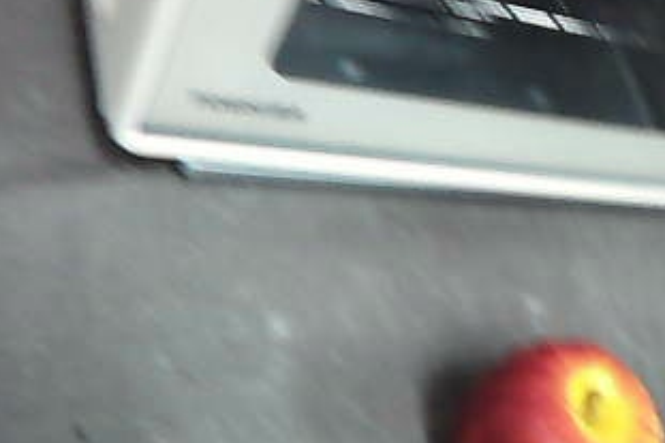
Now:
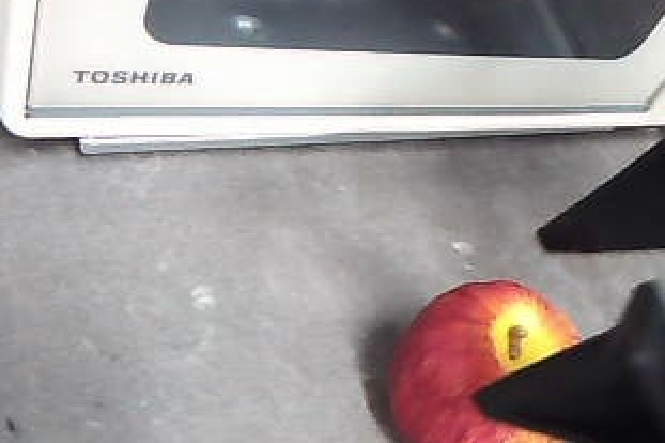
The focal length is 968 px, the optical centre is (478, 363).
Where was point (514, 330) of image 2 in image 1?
[591, 392]
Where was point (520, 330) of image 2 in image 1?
[597, 393]
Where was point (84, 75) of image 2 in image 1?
[201, 101]
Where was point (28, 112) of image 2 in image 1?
[145, 130]
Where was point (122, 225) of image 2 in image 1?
[207, 249]
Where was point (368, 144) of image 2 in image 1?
[448, 196]
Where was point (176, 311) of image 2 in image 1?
[252, 339]
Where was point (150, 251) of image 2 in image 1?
[231, 276]
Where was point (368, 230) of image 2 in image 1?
[441, 279]
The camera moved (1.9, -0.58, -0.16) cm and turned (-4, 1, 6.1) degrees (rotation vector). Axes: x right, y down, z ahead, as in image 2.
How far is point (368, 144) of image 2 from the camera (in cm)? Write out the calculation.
In image 1: (448, 196)
Lens distortion: small
With the camera's turn undone = (448, 196) rotated by (4, -1, -6.1) degrees = (409, 131)
Parallax in x = 409 - 368 = 41 px
Pixels from centre = 409 - 478 = -69 px
Depth = (focal length * move right - pixels from centre * move ahead) / parallax = (968 * 1.9 - (-69) * (-0.16)) / 41 = (1839.2 - 11.04) / 41 = 1828.16 / 41 = 44.6 cm
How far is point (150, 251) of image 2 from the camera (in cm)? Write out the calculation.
In image 1: (231, 276)
Lens distortion: small
With the camera's turn undone = (231, 276) rotated by (4, -1, -6.1) degrees = (199, 235)
Parallax in x = 199 - 150 = 49 px
Pixels from centre = 199 - 478 = -279 px
Depth = (focal length * move right - pixels from centre * move ahead) / parallax = (968 * 1.9 - (-279) * (-0.16)) / 49 = (1839.2 - 44.64) / 49 = 1794.56 / 49 = 36.6 cm
